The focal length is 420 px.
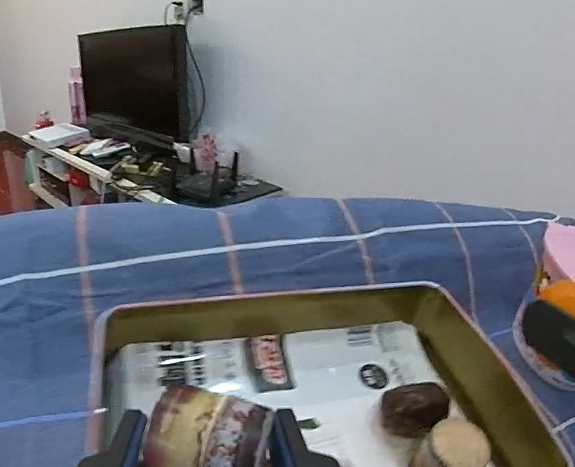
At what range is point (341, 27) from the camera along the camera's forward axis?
1087 mm

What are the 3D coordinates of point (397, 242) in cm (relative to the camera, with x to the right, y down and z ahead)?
(7.8, 0.5, 28.9)

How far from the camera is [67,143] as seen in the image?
1744mm

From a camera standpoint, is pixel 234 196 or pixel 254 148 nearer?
pixel 234 196

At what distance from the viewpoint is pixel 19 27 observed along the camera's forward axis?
252.7cm

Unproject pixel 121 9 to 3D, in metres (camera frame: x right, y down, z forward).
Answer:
(-0.716, -1.118, 1.678)

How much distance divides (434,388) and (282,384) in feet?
0.28

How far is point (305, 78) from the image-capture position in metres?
1.22

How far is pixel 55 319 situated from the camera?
20.9cm

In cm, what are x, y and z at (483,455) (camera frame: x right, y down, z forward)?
(9.5, 9.3, 15.6)

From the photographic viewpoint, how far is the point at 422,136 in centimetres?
104.5

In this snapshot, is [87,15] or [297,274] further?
[87,15]

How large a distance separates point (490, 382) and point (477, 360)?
1.6 cm

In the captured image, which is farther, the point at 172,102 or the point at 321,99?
the point at 172,102

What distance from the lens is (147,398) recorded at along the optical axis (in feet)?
0.63

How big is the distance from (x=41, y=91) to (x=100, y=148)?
4.976 ft

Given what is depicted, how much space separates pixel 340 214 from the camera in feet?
0.96

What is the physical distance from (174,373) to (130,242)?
0.09 metres

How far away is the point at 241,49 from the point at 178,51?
0.697ft

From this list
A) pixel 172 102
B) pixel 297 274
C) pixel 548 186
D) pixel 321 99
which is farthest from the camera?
pixel 172 102

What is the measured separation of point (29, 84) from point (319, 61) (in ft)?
8.65

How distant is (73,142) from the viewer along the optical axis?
173.9cm

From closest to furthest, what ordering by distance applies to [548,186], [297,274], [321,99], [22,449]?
[22,449] → [297,274] → [548,186] → [321,99]
